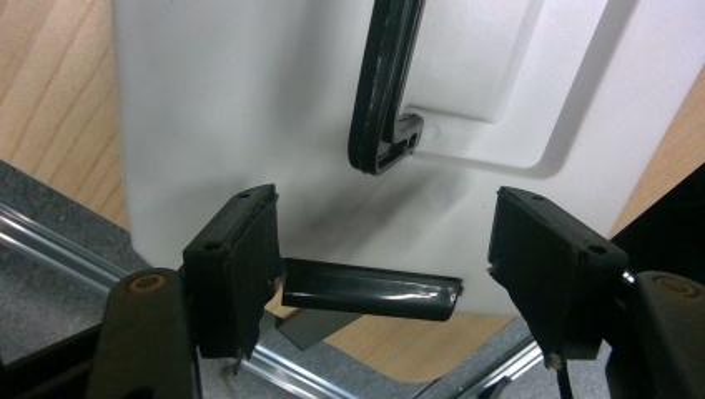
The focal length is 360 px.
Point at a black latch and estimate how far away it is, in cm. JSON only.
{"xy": [371, 291], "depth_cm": 13.4}
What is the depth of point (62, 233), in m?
0.785
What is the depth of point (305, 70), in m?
0.106
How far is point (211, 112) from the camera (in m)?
0.108
